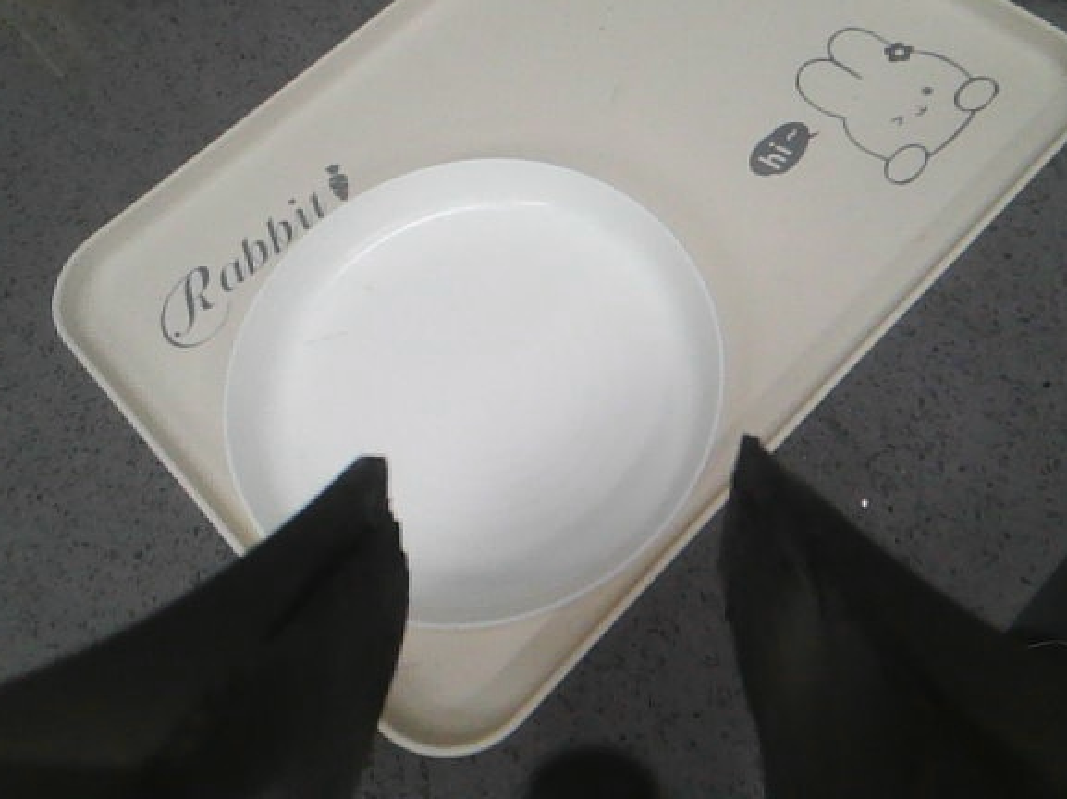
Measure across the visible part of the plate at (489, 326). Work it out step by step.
Real size ≈ 17.8 cm
Opposite edges: (282, 262), (675, 505)
Size in the image = √((675 - 282)² + (505 - 262)²) = 462 px
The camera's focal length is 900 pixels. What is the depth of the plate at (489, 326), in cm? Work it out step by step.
Distance = focal length · real size / size in the image = 900 · 17.8 / 462 = 34.7 cm
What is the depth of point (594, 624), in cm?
30.3
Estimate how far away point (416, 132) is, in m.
0.41
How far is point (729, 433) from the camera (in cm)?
33.1
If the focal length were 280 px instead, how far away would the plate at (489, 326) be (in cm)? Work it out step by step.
Distance = focal length · real size / size in the image = 280 · 17.8 / 462 = 10.8 cm
